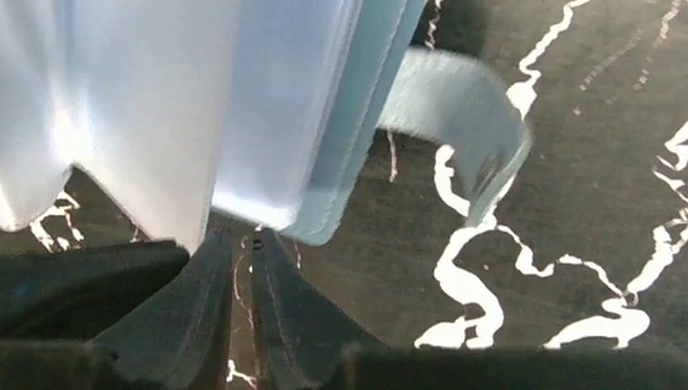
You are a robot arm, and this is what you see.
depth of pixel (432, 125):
0.14 metres
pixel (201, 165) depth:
0.14 metres
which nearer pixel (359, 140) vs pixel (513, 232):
pixel (359, 140)
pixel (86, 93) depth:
0.14 metres
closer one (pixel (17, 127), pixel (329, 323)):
pixel (329, 323)
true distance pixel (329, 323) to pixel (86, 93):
0.09 metres
